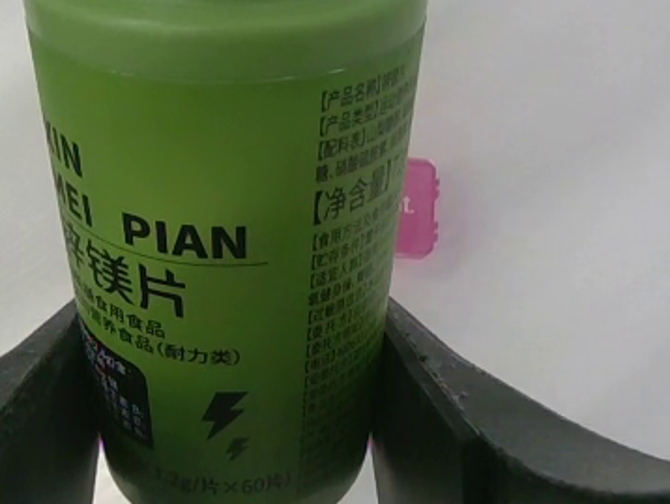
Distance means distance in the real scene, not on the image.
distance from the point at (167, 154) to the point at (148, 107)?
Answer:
Approx. 0.6 cm.
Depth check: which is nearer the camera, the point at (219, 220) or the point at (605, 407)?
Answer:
The point at (219, 220).
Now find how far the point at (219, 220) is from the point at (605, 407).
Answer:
Approx. 25.8 cm.
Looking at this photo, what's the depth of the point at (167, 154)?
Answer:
Approx. 7.6 cm.
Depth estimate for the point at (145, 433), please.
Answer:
Approx. 10.6 cm.
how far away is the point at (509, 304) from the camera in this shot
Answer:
Approx. 31.0 cm.
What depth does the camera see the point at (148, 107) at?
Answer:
Approx. 7.3 cm.
